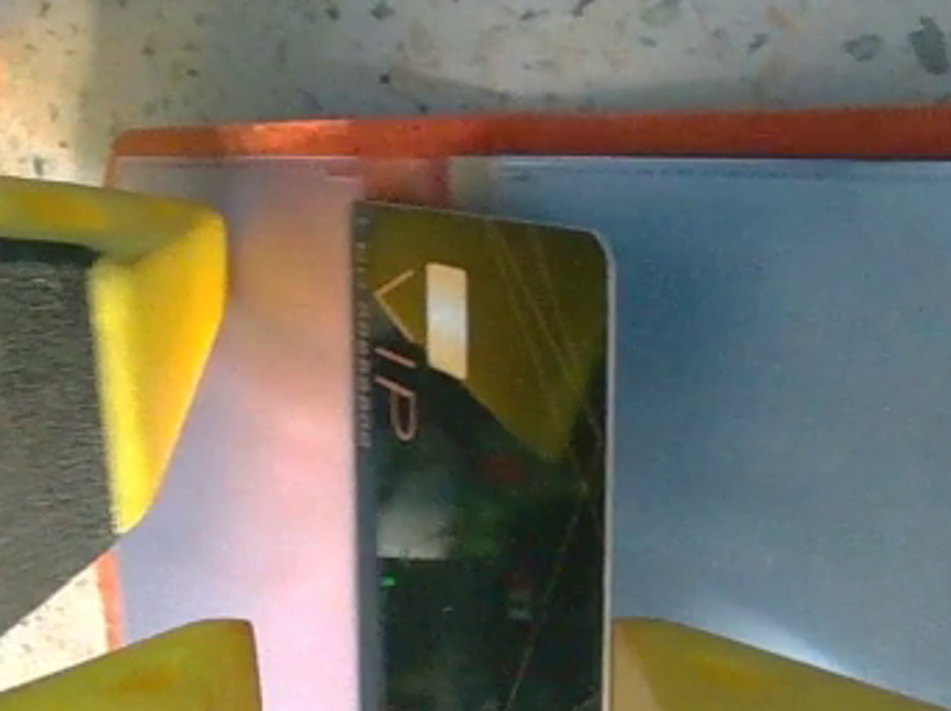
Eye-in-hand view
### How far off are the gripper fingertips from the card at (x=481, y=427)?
3.1 cm

